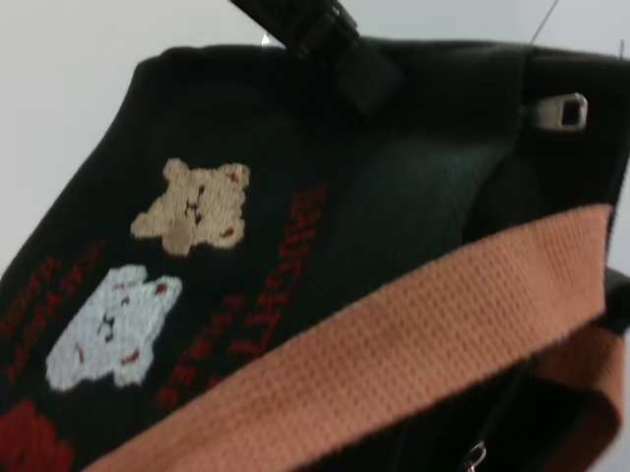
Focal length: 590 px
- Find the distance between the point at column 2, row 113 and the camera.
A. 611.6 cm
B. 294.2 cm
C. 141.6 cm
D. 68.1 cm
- D.
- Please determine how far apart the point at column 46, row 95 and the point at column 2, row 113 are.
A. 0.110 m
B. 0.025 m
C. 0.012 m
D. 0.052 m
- D.
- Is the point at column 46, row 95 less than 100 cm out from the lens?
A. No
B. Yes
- B.
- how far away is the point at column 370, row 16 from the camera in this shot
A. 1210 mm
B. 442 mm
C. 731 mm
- C.
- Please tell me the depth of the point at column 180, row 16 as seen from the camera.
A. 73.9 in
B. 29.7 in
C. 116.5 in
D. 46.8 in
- B.
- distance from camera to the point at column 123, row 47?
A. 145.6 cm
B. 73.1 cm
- B.
